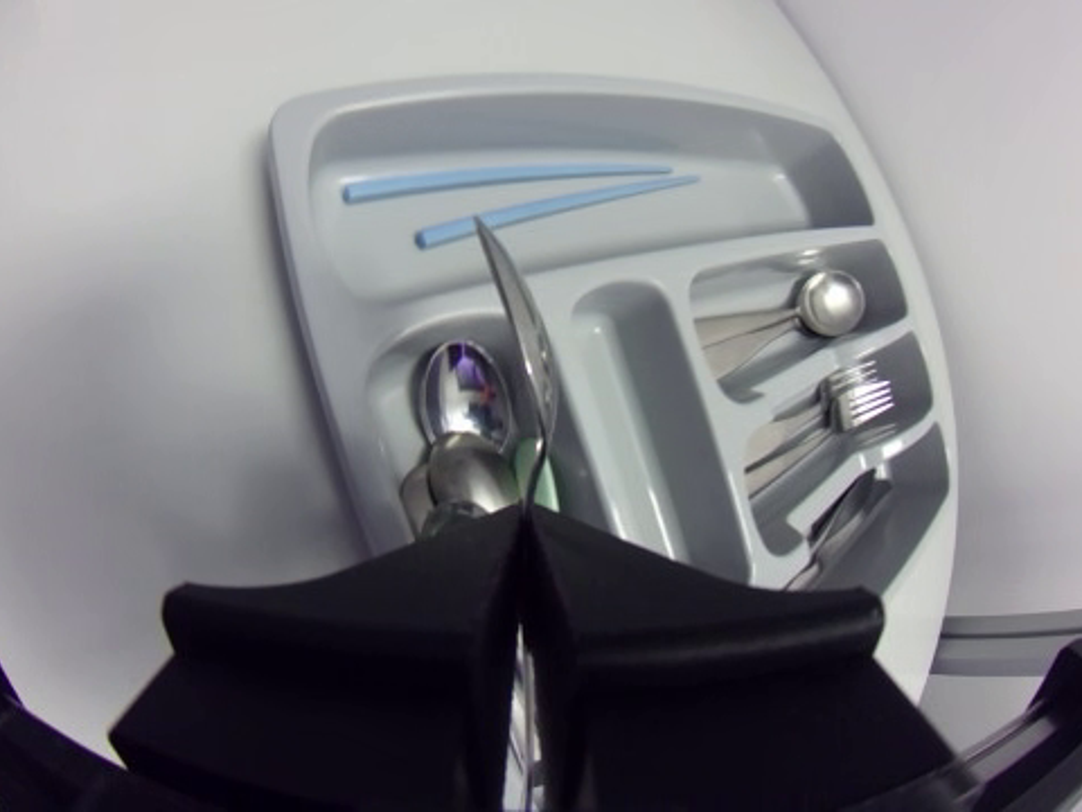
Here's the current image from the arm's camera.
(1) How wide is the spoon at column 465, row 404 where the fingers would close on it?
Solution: 2.7 cm
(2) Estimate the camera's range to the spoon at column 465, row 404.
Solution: 16.2 cm
